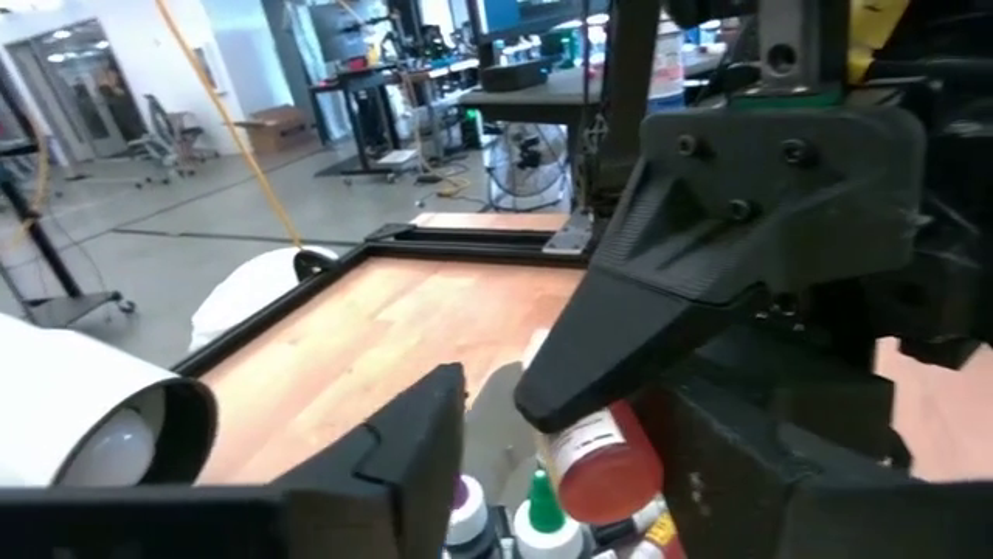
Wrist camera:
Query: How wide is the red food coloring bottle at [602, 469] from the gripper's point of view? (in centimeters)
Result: 1.9
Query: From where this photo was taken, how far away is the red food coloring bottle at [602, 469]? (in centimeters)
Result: 8.6
